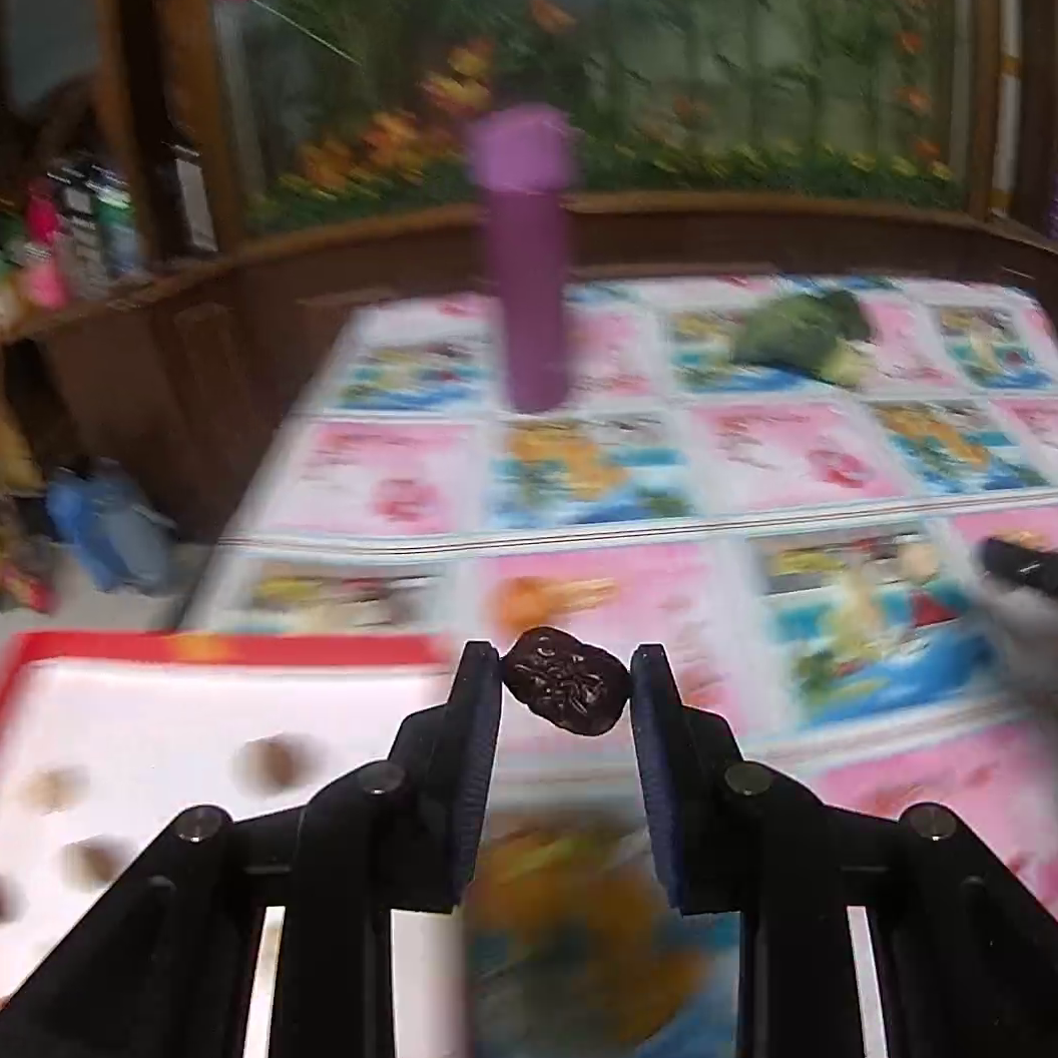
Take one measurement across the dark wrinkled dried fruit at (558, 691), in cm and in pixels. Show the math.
True size ≈ 1.7 cm
Endpoints: (546, 720), (581, 641)
Size in the image = sqrt((581 - 546)^2 + (720 - 641)^2) = 86 px
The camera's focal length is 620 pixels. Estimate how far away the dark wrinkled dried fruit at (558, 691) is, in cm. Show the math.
Depth = focal length * true size / size in the image = 620 * 1.7 / 86 = 12.3 cm
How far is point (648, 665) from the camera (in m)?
0.11
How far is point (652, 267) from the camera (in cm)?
125.2
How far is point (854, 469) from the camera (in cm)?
38.8
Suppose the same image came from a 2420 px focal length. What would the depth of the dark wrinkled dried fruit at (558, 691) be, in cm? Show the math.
Depth = focal length * true size / size in the image = 2420 * 1.7 / 86 = 47.8 cm
